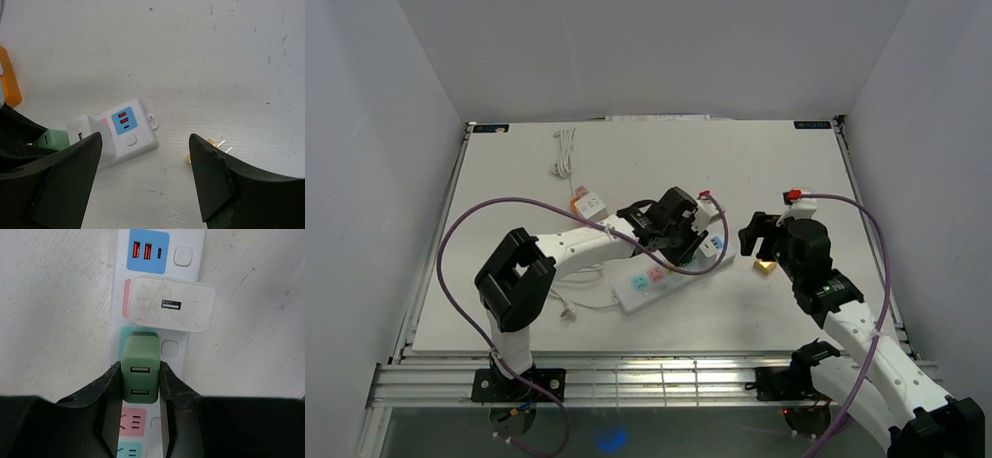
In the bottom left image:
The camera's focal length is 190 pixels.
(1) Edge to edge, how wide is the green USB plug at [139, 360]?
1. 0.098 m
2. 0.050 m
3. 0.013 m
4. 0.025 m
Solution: 4.
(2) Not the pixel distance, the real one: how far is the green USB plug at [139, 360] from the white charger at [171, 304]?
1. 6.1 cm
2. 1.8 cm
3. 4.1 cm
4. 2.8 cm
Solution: 3.
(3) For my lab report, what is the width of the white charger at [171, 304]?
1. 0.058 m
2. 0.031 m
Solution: 2.
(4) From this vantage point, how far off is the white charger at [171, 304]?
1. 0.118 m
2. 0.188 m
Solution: 1.
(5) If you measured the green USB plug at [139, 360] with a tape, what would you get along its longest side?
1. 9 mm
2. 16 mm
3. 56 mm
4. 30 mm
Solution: 3.
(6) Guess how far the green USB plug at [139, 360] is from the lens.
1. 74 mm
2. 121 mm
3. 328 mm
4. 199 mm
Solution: 2.
